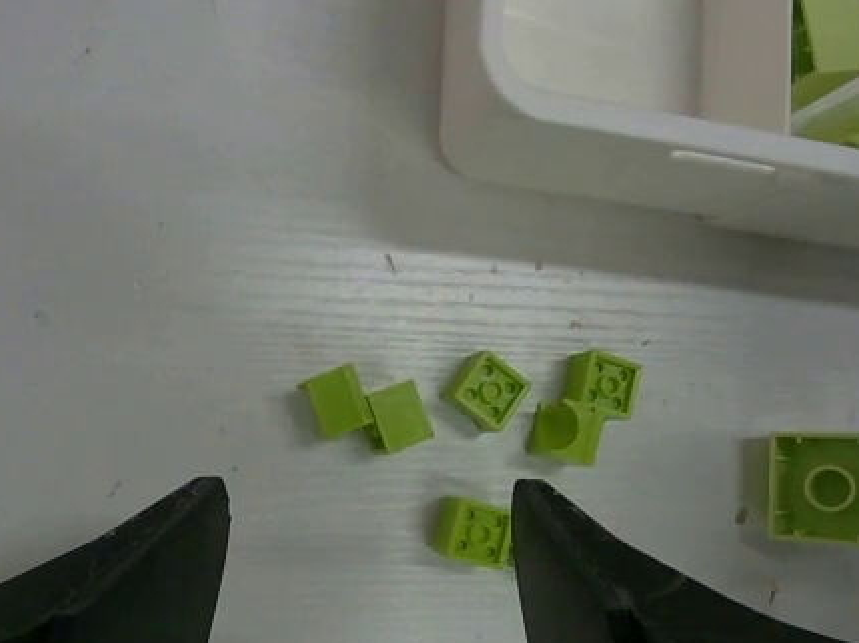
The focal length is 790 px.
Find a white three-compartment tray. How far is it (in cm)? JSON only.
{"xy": [617, 67], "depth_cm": 22.9}
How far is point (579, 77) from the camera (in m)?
0.226
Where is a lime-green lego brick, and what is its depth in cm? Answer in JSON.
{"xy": [831, 493], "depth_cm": 22.1}
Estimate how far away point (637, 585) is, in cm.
9.1
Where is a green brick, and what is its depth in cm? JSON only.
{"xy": [471, 533], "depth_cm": 20.0}
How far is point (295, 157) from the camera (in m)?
0.207
